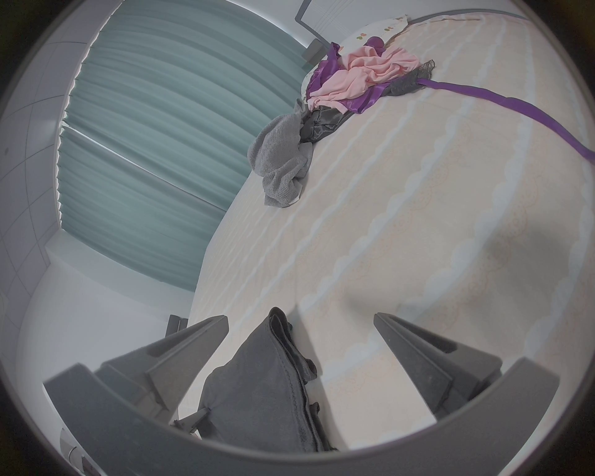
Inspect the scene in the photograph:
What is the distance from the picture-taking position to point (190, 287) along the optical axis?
2201 mm

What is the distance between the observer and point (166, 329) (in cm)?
171.5

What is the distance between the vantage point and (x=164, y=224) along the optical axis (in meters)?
1.52

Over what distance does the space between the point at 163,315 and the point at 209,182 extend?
6.437 ft

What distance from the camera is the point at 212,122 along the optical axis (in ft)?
3.54

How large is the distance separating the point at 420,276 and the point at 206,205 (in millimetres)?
1820

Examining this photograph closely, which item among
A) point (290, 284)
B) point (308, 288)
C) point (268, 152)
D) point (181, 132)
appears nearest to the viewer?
point (308, 288)

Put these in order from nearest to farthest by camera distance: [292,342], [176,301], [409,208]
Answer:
1. [409,208]
2. [292,342]
3. [176,301]

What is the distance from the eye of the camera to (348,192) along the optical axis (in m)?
0.20

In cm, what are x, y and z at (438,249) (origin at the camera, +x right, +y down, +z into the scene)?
(10.3, 0.8, 9.4)

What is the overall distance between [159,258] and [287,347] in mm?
2474

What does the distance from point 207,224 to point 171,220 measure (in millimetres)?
422

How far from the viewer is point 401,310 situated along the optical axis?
100 mm

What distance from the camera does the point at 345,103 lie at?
0.27m

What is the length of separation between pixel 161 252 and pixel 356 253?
2.42 meters

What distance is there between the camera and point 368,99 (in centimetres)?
24.1

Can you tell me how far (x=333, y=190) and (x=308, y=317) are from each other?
0.17m

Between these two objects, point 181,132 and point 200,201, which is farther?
point 200,201

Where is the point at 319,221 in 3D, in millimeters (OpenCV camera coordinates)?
(31, -24, 223)

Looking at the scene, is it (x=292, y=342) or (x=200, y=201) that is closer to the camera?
(x=292, y=342)

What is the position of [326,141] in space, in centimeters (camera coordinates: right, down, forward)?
(6.4, -21.6, 32.3)

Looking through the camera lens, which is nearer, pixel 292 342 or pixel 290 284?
pixel 292 342

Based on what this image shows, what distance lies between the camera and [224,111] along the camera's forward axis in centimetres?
105.4
